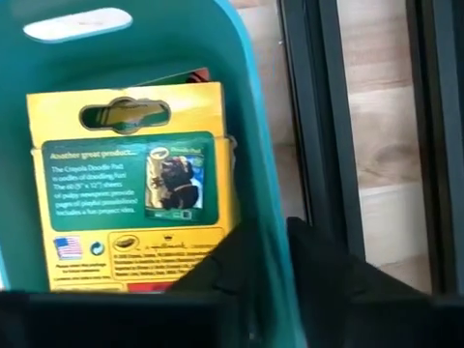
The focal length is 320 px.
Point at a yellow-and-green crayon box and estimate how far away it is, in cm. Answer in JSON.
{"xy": [130, 184], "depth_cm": 10.7}
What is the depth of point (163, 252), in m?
0.11
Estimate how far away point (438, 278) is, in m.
0.14
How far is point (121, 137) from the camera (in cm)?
10.5
